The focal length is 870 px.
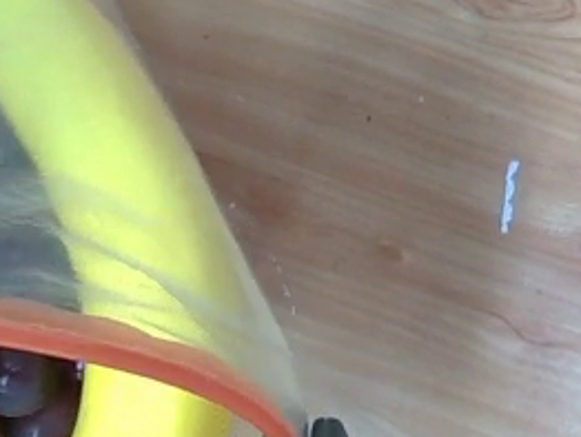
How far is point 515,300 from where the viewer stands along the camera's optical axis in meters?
0.31

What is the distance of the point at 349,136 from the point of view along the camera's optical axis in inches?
12.86

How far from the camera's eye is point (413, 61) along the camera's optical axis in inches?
12.67

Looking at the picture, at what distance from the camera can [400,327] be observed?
319 mm

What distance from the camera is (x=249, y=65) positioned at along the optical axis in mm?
337

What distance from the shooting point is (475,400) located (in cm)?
31.1

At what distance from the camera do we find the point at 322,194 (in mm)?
329

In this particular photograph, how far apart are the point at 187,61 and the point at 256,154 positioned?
0.04 meters

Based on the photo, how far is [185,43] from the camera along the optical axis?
1.129 ft

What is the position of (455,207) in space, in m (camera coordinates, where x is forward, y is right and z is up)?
(0.316, 0.061, 0.004)

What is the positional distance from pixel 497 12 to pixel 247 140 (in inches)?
4.06

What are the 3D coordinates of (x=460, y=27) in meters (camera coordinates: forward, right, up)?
(0.318, 0.062, 0.068)

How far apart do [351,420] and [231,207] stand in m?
0.09

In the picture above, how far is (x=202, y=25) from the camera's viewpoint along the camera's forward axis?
34.3cm

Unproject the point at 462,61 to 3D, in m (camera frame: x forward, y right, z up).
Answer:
(0.317, 0.062, 0.056)
